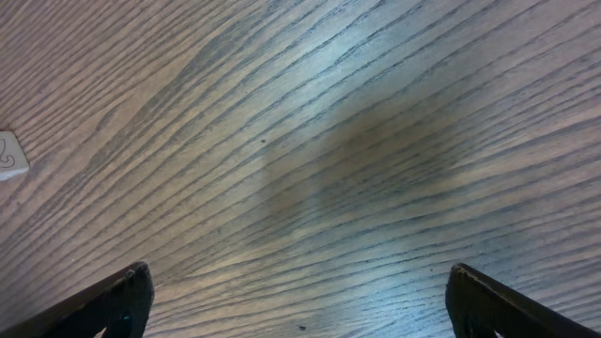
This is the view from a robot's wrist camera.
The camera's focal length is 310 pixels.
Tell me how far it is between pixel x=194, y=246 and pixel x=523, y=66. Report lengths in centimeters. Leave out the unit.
20.8
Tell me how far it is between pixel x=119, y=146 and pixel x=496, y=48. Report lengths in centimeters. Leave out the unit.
22.0
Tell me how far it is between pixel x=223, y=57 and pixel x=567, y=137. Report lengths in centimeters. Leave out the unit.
17.6
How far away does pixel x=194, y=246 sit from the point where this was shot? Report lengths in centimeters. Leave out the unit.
20.1
